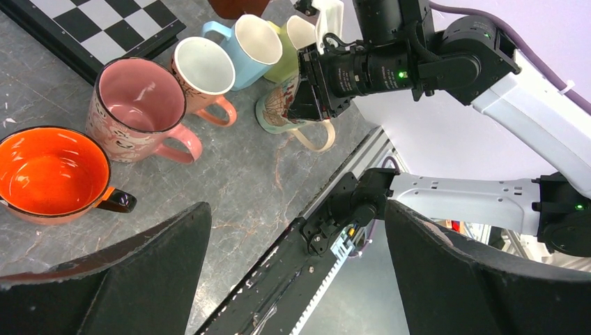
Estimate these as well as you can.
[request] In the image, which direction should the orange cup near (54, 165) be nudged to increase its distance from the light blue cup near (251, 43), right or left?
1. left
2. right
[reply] 1
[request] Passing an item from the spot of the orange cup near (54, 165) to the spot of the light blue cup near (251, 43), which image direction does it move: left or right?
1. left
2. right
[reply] 2
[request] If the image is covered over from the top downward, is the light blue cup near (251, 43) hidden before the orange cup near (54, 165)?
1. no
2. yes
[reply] 2
